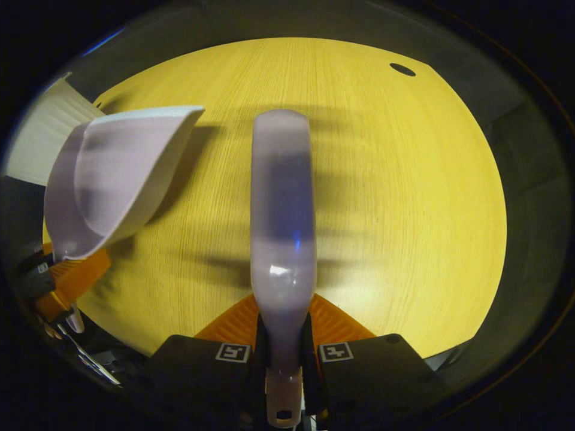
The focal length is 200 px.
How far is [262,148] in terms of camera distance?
0.10 meters

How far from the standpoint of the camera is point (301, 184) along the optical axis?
0.10 meters

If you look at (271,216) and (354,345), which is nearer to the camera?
(354,345)

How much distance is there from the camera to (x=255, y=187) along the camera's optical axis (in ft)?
0.34

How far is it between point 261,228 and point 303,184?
0.04 metres

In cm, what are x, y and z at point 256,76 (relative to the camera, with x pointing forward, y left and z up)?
(18.8, 3.9, 21.1)

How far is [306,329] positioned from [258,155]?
11.4 cm

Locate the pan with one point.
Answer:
[117,174]

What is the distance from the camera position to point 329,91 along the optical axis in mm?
179

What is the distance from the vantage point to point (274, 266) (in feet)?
0.31

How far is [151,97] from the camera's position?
194 millimetres

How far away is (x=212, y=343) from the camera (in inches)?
2.45

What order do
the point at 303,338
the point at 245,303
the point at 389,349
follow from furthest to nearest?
the point at 245,303 → the point at 303,338 → the point at 389,349

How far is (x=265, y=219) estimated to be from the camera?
9.8 centimetres

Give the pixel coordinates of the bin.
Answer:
[47, 135]

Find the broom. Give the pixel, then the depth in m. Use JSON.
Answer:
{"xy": [281, 210], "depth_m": 0.097}

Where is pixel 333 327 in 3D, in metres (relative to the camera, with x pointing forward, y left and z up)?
(0.087, -0.026, -0.069)

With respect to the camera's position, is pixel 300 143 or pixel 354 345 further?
pixel 300 143

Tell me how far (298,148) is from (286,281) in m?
0.08
